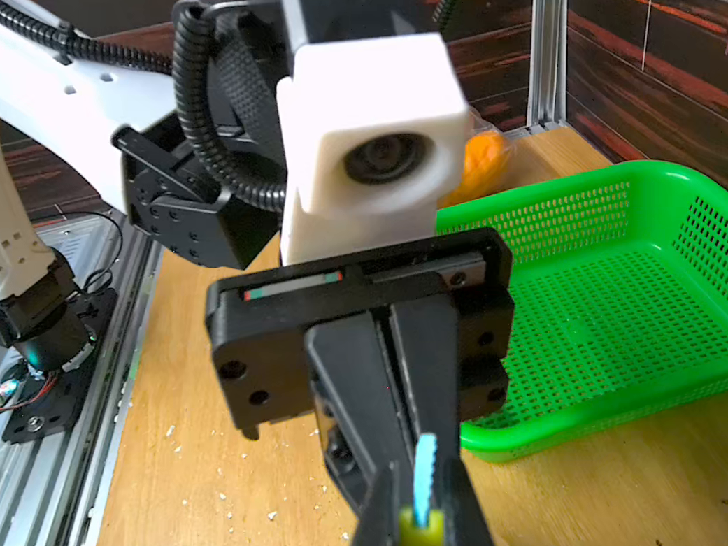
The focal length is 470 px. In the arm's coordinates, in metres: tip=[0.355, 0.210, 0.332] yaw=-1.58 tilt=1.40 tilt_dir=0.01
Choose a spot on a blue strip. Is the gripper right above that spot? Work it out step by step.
Blue strip: pixel (424, 474)
Spot straight below the gripper: below the picture
Error right in the picture ≈ 0.004 m
Error up in the picture ≈ -0.001 m
Picture right, in the arm's axes = (cos(yaw), sin(yaw)) = (cos(-1.58), sin(-1.58)) = (-0.009, -1.000)
Picture up, in the arm's axes = (-sin(yaw), cos(yaw)) = (1.000, -0.009)
Move = error right · picture right + error up · picture up = 0.004 · (-0.009, -1.000) + (-0.001) · (1.000, -0.009) = (-0.001, -0.004) m
New position = tip + move = (0.355, 0.210) + (-0.001, -0.004) = (0.354, 0.206) m
Length of the move = √((-0.001)² + (-0.004)²) = 0.004 m
Lined up (within 0.02 m)? 0.004 < 0.02, so yes
